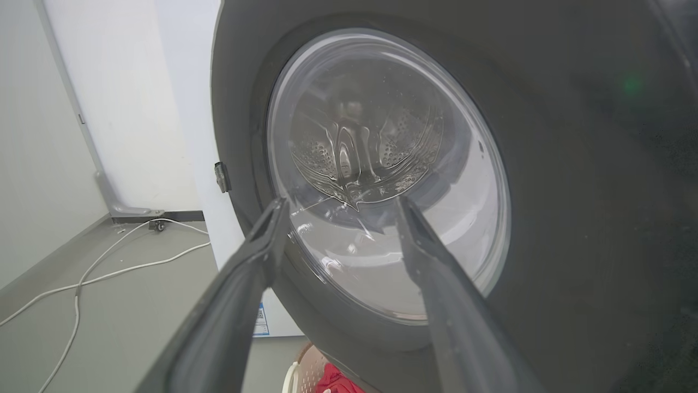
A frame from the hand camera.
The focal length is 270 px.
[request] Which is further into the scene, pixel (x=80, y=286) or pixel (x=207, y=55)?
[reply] pixel (x=80, y=286)
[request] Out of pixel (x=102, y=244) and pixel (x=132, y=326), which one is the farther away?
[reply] pixel (x=102, y=244)
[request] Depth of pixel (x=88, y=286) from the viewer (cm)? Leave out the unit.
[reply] 83.0
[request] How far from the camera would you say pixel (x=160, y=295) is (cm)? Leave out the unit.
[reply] 80.2
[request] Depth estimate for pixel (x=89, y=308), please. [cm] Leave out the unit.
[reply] 75.4
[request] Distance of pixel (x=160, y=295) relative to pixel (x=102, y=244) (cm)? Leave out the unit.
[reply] 45.9
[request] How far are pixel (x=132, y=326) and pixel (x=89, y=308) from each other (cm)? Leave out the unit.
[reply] 18.6
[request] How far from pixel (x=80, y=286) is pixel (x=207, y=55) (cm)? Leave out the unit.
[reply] 94.0
